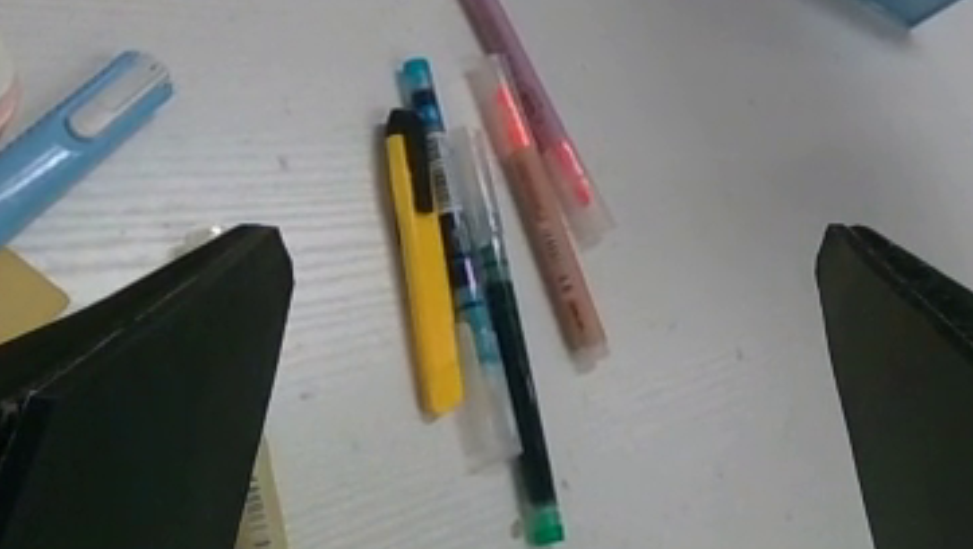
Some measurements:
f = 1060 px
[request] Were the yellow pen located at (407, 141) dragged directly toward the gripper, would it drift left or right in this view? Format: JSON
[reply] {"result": "right"}
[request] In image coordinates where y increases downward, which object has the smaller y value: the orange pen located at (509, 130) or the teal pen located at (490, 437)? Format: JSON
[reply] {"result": "the orange pen"}
